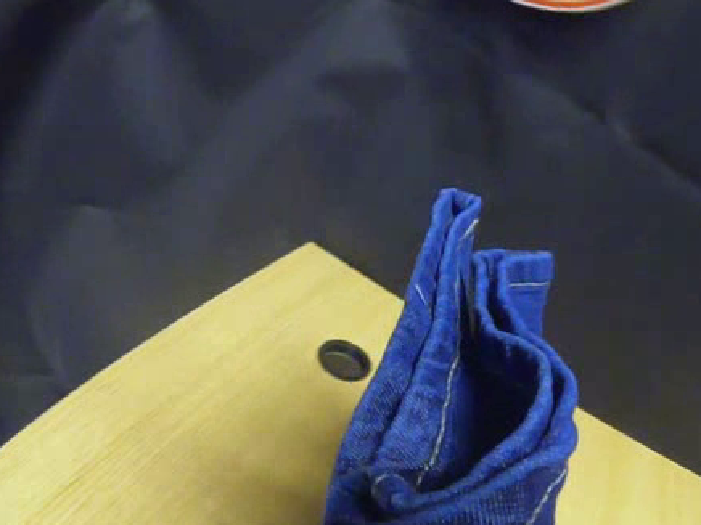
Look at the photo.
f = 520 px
> Range to the point at (x=690, y=301)?
440 mm
> Depth estimate for the point at (x=288, y=461), please.
427 mm
> So how far away from us is the point at (x=283, y=108) in this picture?
626 mm
> depth from camera for the point at (x=680, y=172)
391 mm
> Estimate the distance from the camera to the point at (x=280, y=418).
473 mm
> Depth estimate for the point at (x=380, y=318), please.
671 mm
